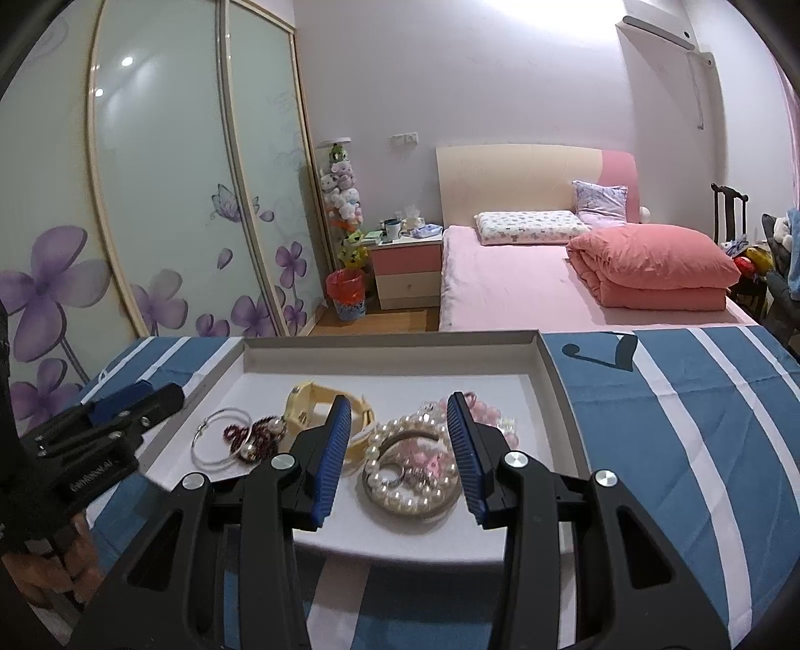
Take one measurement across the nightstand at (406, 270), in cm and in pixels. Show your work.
Physical span ≈ 47.2 cm
Edges: (405, 236), (409, 307)
Apparent span = √((409 − 405)² + (307 − 236)²) = 71 px
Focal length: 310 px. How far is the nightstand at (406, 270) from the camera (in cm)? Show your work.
Distance = focal length × physical span / apparent span = 310 × 47.2 / 71 = 206.1 cm
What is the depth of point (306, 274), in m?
1.973
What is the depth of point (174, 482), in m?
0.190
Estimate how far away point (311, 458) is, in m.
0.084
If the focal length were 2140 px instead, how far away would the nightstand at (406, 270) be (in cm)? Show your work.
Distance = focal length × physical span / apparent span = 2140 × 47.2 / 71 = 1422.6 cm
